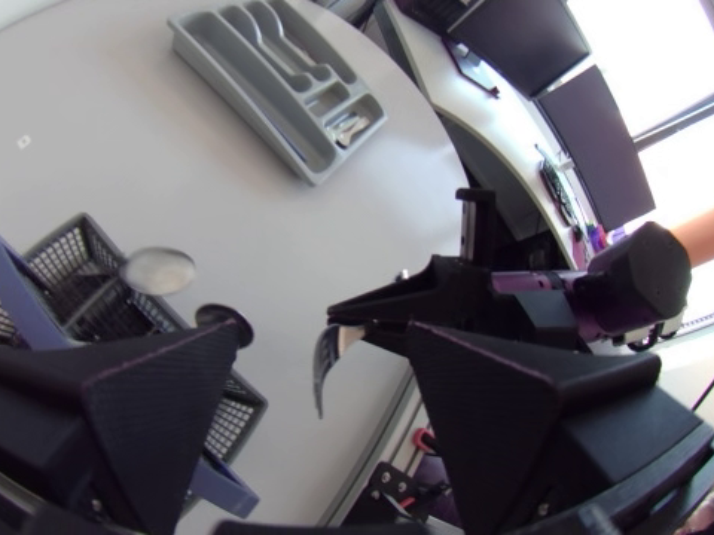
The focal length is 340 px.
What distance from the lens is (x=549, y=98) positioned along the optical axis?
1.303 metres

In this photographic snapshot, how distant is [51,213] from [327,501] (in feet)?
1.627

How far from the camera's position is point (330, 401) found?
0.421 meters

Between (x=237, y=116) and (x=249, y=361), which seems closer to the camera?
(x=249, y=361)

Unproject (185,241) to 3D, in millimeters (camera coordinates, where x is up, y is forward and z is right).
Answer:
(28, 355, -199)

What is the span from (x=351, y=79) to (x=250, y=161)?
29.6 cm

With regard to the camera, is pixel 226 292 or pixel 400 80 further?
pixel 400 80

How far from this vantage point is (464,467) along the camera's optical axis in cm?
6.9

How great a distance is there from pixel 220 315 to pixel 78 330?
0.132m

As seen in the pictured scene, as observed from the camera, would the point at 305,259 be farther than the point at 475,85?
No

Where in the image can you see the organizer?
(277,75)

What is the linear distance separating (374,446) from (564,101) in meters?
1.667

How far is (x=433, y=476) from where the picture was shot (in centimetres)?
46.7

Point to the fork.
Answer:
(323, 373)

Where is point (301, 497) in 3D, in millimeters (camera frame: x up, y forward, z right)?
(-297, 356, -62)

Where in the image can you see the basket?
(69,275)

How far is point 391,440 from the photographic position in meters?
0.420

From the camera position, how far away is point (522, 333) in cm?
16.0

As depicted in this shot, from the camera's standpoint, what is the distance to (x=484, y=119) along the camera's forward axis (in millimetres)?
1072

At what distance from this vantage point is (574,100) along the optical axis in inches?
48.76
